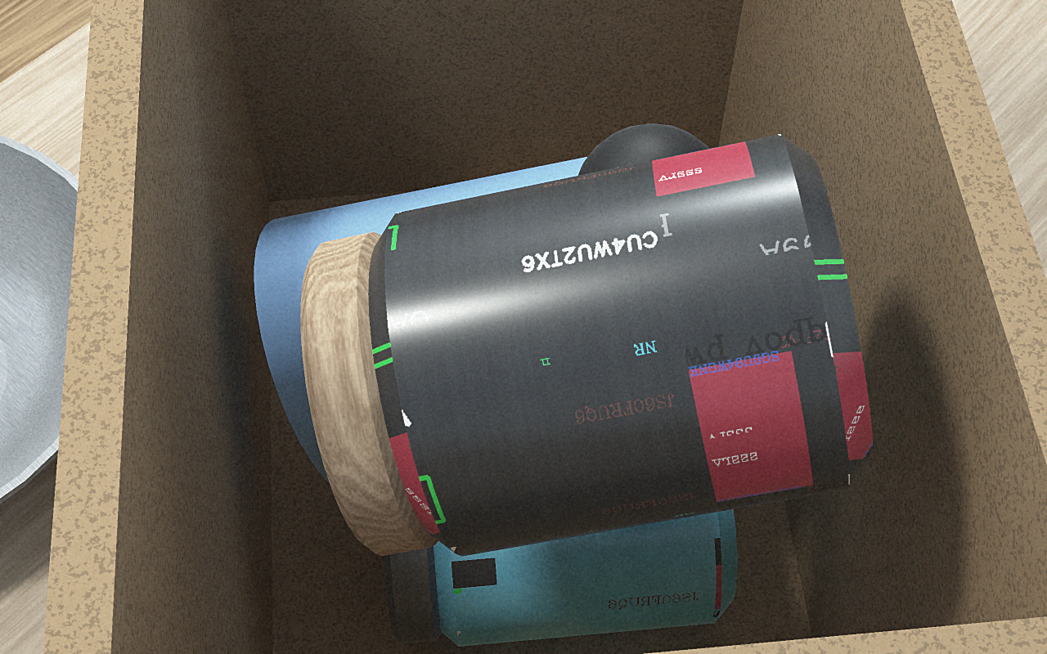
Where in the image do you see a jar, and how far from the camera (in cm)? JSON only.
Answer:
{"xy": [588, 354], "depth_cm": 30.4}

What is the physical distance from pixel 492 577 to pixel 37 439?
0.18 m

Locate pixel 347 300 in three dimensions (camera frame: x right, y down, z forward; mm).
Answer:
(-37, -6, 320)

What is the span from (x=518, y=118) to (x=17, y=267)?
195mm

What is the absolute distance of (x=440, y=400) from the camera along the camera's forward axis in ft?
1.01

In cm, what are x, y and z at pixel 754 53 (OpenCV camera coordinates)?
(7.8, -9.3, 51.9)

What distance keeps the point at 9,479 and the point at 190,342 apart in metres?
0.16

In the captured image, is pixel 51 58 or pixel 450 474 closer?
pixel 450 474

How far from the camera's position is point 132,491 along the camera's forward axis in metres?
0.30

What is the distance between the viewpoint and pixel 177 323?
36.8 centimetres

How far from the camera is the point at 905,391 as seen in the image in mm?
379

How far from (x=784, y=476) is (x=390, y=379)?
8.3cm

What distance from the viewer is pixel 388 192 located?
1.970 ft

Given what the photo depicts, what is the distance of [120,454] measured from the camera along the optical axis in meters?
0.29

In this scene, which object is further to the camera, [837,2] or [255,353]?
[255,353]

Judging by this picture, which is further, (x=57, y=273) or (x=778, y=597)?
(x=57, y=273)

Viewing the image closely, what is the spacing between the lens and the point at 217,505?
0.41m

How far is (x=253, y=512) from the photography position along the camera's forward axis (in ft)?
1.58
